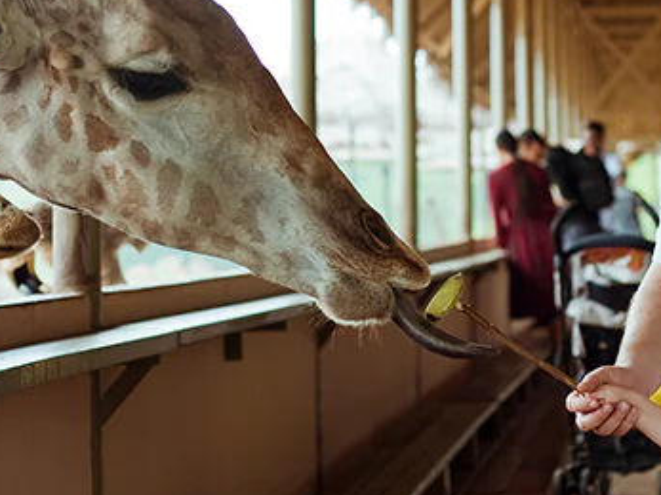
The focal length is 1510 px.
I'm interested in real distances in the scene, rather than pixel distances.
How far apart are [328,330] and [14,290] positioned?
1.59 metres

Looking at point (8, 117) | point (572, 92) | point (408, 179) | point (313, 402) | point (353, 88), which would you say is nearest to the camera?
point (8, 117)

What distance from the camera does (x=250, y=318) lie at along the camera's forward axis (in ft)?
13.6

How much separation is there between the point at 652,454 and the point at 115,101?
371cm

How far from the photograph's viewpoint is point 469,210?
31.7ft

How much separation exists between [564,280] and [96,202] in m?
3.97

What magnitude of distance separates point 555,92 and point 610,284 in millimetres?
14351

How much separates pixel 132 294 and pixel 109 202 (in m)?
1.72

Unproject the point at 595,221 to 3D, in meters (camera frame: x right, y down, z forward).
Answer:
(1.26, -0.12, 7.12)

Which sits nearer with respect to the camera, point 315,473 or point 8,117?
point 8,117

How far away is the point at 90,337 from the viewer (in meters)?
3.37

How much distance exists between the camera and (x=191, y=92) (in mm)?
2118

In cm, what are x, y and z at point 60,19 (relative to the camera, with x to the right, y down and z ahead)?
(-37, -31, 209)

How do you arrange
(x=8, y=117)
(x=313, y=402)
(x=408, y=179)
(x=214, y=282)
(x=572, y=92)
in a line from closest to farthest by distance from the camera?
(x=8, y=117) → (x=214, y=282) → (x=313, y=402) → (x=408, y=179) → (x=572, y=92)

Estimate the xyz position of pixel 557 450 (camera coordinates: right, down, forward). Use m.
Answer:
(1.07, 0.95, 7.09)

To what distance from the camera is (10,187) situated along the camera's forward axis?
12.3 ft

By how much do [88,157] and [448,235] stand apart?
790 cm

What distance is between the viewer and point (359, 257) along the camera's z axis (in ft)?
6.91

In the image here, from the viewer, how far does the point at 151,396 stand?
3830 mm

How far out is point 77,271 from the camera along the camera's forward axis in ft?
11.6

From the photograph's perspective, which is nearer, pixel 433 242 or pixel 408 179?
pixel 408 179

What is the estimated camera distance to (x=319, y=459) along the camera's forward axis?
5289 mm

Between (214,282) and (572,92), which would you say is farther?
(572,92)
